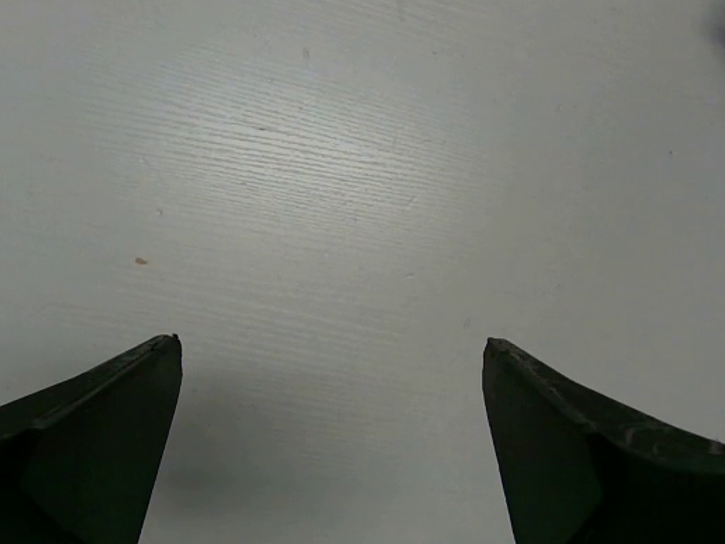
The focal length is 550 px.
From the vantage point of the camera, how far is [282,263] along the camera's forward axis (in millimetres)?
322

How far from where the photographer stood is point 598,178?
368 mm

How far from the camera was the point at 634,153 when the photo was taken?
14.70 inches

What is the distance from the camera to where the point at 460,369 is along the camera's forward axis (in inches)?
13.78

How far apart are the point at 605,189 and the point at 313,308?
0.210 m

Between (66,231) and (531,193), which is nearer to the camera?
(66,231)

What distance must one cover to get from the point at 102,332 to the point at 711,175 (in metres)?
0.412

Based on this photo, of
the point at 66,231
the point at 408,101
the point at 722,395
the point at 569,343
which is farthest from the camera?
the point at 722,395

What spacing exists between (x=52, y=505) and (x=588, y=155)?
1.187ft

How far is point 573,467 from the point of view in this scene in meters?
0.087

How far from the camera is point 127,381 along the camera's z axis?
0.113m

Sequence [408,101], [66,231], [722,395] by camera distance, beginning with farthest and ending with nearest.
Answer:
[722,395] → [408,101] → [66,231]

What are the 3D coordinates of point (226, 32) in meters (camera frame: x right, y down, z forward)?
(-0.077, -0.135, 0.310)

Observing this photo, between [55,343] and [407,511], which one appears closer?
[55,343]

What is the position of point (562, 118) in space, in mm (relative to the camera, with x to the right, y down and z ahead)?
(129, -99, 360)

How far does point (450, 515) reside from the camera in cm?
35.2

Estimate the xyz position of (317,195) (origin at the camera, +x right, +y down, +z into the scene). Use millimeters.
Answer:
(-26, -45, 325)

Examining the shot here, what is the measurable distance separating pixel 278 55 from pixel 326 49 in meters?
0.028

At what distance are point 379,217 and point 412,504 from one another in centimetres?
18.3

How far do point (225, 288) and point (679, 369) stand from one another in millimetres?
318

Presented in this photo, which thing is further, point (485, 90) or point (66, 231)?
point (485, 90)

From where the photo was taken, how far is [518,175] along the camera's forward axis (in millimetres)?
354

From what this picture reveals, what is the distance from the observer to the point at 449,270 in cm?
34.6
